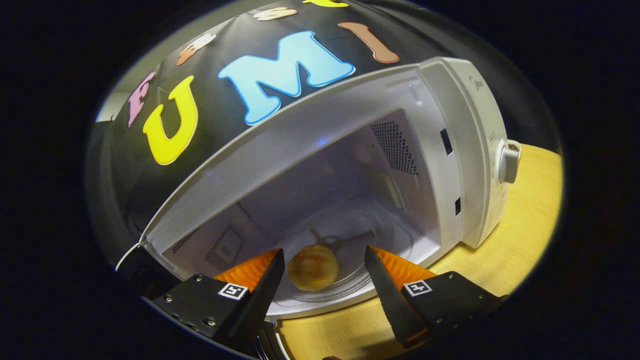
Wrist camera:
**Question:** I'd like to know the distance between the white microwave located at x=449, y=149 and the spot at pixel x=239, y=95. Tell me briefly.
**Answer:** 51.5 centimetres

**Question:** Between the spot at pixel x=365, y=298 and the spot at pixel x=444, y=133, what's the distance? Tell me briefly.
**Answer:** I get 22.1 centimetres.

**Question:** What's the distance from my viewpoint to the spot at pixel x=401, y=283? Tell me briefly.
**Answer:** I'd say 7.6 centimetres.

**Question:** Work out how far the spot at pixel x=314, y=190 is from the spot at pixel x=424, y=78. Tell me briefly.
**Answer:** Approximately 29.2 centimetres.

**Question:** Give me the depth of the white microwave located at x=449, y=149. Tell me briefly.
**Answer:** The camera is 10.5 centimetres from the white microwave located at x=449, y=149.

